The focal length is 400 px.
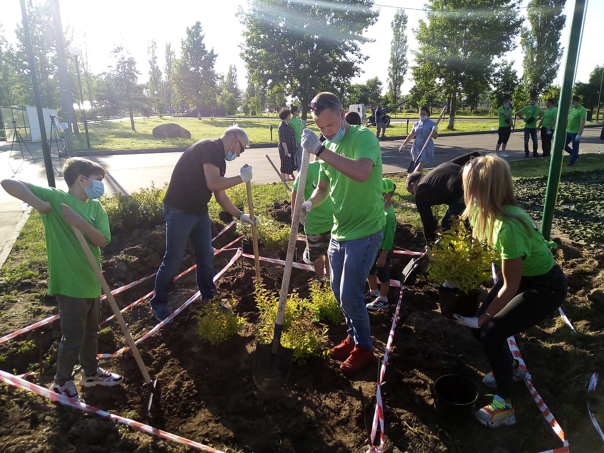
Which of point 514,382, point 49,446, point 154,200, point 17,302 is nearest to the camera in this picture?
point 49,446

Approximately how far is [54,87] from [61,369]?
139 ft

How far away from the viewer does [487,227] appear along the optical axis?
275 cm

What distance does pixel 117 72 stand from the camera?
139 feet

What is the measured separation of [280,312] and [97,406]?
1.59 meters

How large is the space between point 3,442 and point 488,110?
62052mm

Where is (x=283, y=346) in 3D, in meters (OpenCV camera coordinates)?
(-0.15, 0.98, 3.25)

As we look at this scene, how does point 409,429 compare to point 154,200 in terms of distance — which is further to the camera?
point 154,200

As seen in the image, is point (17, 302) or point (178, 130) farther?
point (178, 130)

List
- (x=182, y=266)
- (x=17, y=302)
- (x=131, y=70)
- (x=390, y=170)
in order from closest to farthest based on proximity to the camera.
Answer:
(x=17, y=302) < (x=182, y=266) < (x=390, y=170) < (x=131, y=70)

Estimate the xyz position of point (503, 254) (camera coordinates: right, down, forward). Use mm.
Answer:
(1284, 176, 2543)

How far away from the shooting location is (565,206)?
7.45 metres

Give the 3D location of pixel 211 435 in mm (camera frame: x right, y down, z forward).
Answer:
(-626, 1450, 2760)

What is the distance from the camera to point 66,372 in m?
3.02

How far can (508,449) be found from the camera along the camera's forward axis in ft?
8.40

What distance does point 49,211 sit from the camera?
2.79 metres

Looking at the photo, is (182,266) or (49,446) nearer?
(49,446)

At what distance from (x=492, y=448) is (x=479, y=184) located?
1727 millimetres

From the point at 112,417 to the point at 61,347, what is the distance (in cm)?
67

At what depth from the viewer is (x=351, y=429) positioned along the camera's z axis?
2.77 m

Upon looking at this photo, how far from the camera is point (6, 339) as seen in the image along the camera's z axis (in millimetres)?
3634

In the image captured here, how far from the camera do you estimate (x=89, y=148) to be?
722 inches

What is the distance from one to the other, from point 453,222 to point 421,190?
1386 mm
